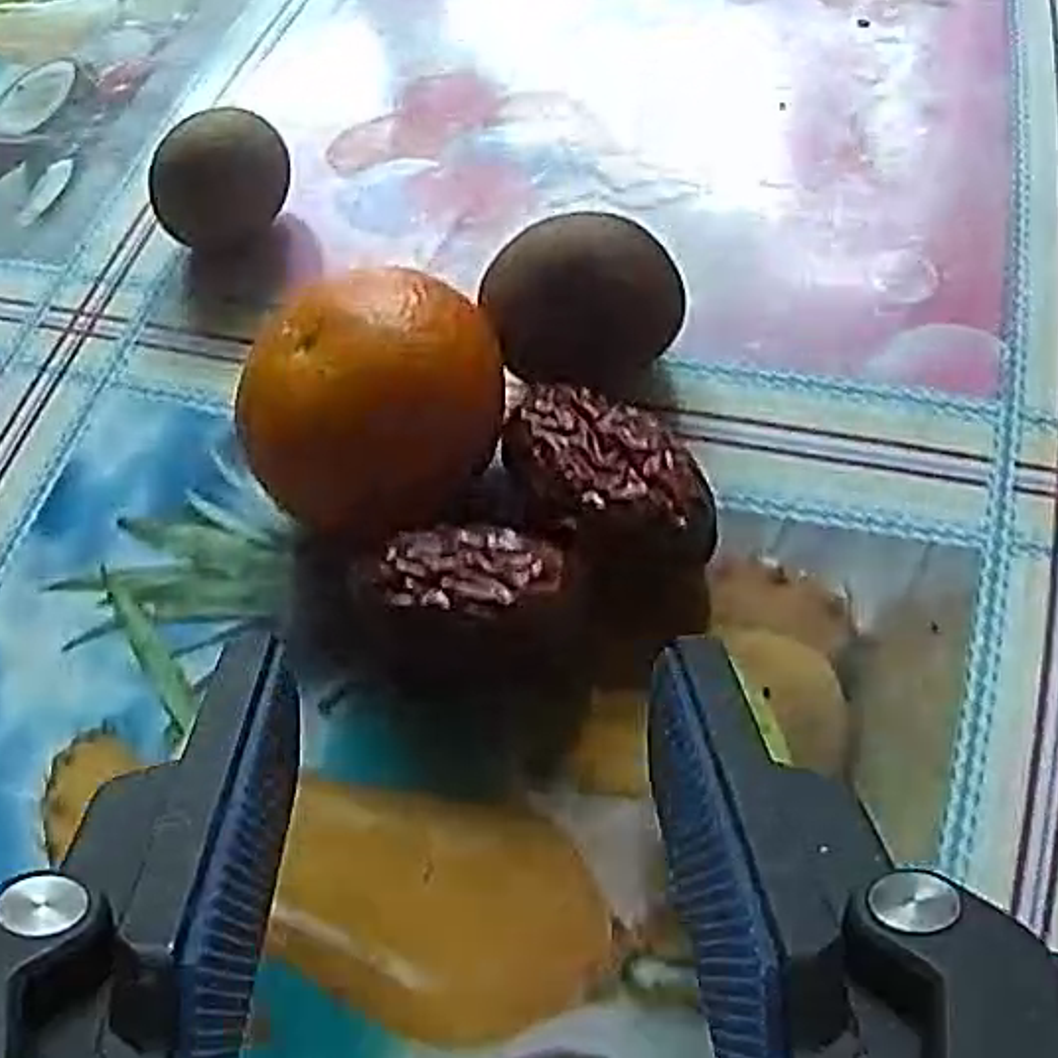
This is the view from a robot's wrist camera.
Tell me the width of the brown round fruit at (220, 172) in the real world.
=> 0.9 inches
Say the depth of the brown round fruit at (220, 172).
A: 13.0 inches
B: 23.5 inches
C: 7.3 inches
=> C
